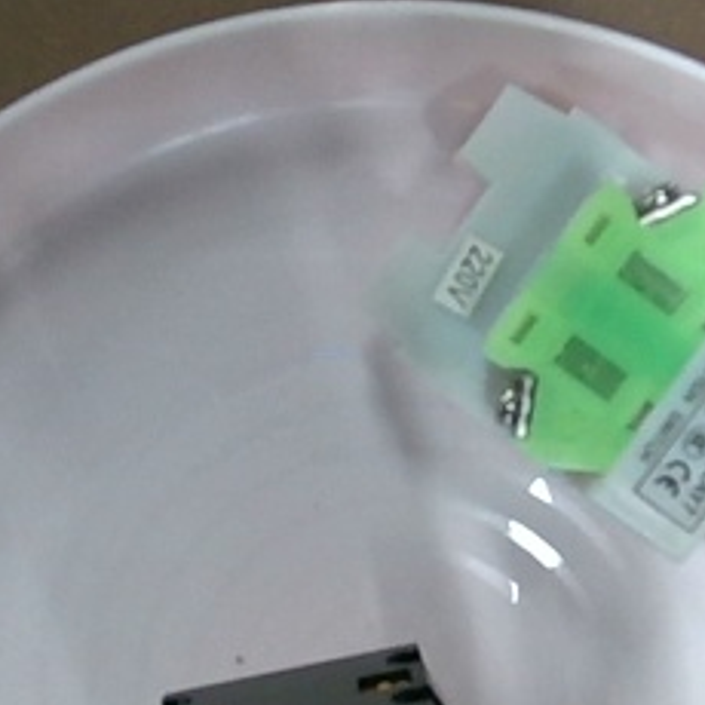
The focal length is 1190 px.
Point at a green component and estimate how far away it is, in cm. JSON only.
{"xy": [611, 317], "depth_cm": 13.4}
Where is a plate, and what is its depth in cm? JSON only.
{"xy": [81, 452], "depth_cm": 16.1}
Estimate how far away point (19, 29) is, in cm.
15.5
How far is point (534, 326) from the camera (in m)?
0.134
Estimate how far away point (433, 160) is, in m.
0.151
